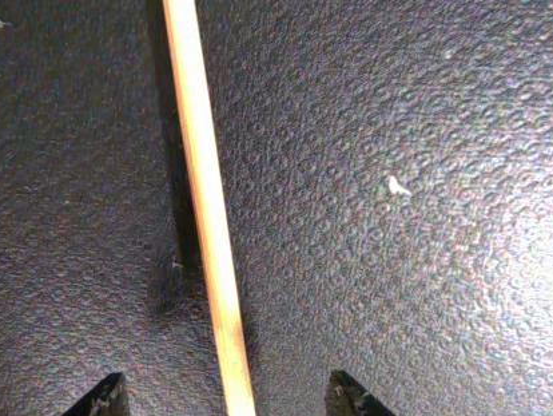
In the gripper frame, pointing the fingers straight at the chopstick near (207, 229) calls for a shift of 0.4 cm left and 3.1 cm up.
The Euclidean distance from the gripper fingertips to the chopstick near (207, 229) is 3.7 cm.
